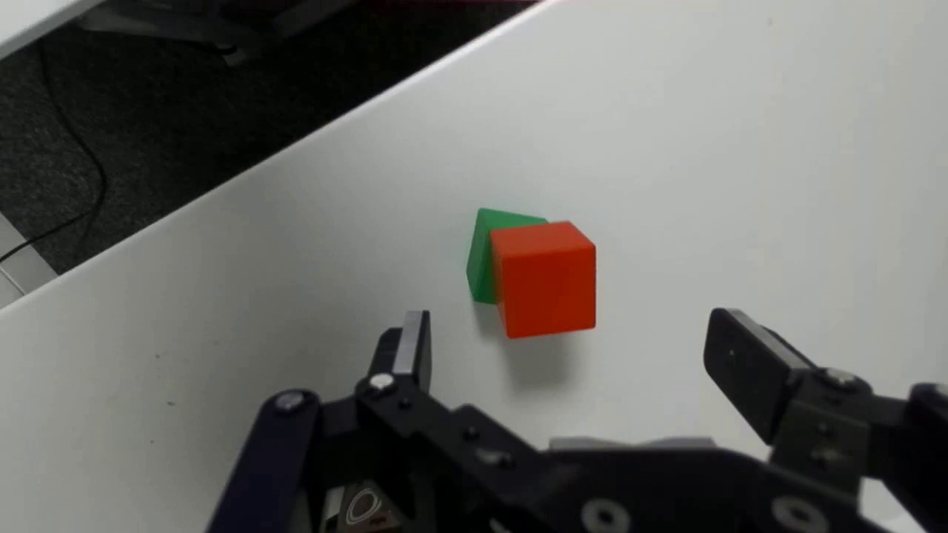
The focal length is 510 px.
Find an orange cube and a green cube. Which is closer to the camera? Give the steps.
Orange cube: at (544, 254), depth ~ 27.1 cm
Green cube: at (492, 219), depth ~ 33.8 cm
Compare the depths: 27.1 < 33.8
Answer: orange cube
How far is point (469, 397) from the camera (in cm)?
40.2
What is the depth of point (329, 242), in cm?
34.9
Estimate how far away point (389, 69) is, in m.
1.117
